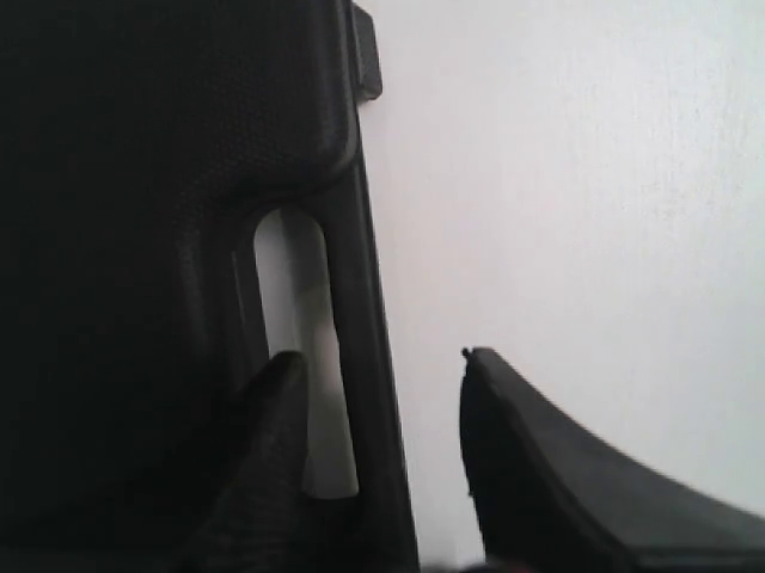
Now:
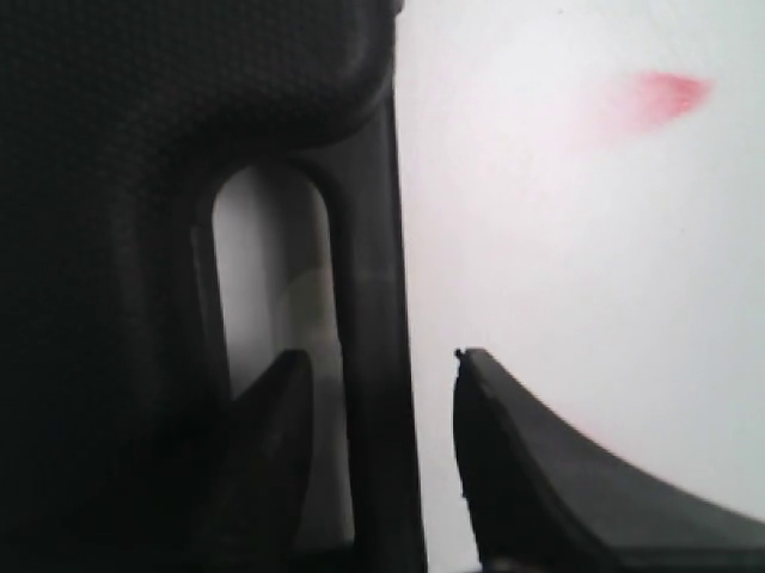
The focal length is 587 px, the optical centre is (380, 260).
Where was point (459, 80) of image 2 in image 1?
out of view
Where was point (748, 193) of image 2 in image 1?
out of view
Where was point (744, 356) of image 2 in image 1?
out of view
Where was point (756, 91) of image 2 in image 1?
out of view
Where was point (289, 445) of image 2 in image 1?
on the gripper
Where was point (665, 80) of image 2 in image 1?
out of view
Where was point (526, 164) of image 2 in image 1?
out of view
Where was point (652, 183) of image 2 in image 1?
out of view
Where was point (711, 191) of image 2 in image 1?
out of view
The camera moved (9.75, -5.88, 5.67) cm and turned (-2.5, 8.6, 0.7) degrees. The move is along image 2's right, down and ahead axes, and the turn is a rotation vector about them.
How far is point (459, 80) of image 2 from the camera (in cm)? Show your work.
Same point in image 1: out of view, so can't triangulate
Estimated depth ~ 14.6 cm
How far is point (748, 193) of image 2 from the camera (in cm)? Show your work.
Same point in image 1: out of view, so can't triangulate
Estimated depth ~ 16.1 cm
